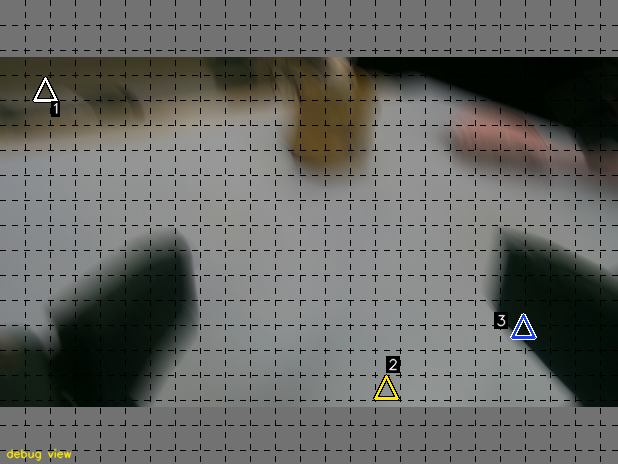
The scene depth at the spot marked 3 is 8.0 cm.
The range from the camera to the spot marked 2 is 15.8 cm.
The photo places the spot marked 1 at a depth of 109.6 cm.
